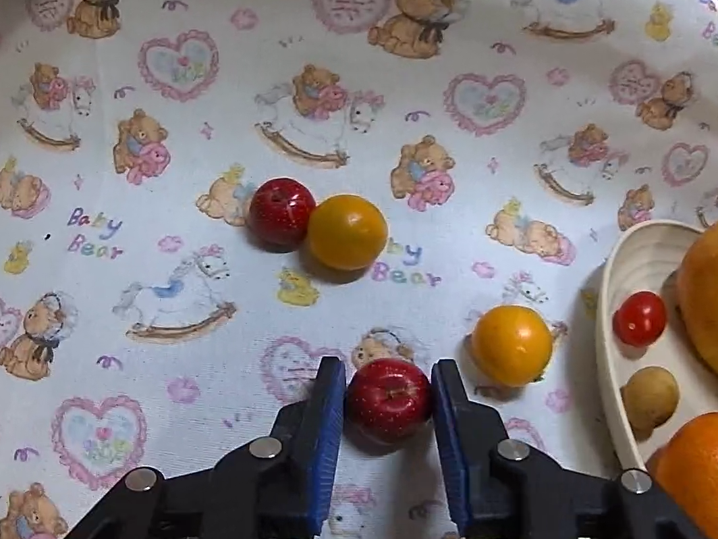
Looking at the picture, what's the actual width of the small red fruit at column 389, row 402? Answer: 24 mm
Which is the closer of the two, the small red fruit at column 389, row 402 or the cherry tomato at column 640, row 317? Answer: the small red fruit
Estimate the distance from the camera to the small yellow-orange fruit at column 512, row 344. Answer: 128 mm
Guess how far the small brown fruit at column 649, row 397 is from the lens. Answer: 123 mm
